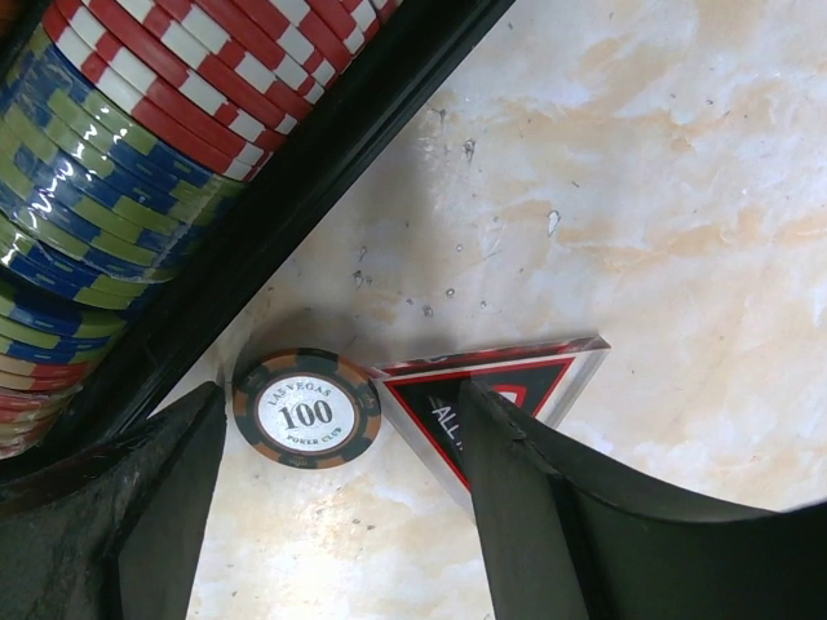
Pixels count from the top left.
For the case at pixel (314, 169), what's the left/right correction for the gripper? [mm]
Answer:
4 millimeters left.
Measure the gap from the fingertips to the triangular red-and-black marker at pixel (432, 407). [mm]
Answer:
Approximately 27 millimeters.
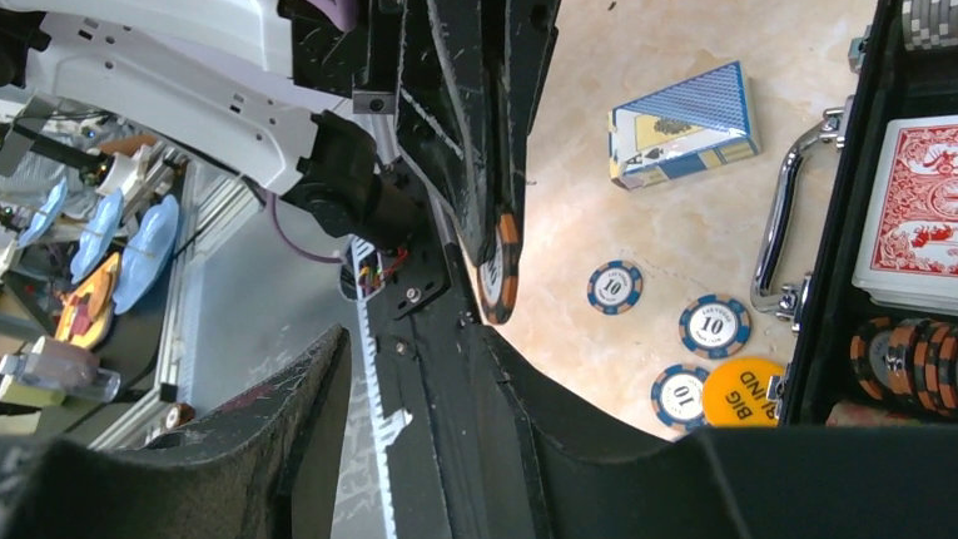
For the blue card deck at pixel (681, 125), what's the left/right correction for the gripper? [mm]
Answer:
178 millimeters right.
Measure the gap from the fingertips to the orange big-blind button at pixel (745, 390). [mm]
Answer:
Approximately 236 millimeters.
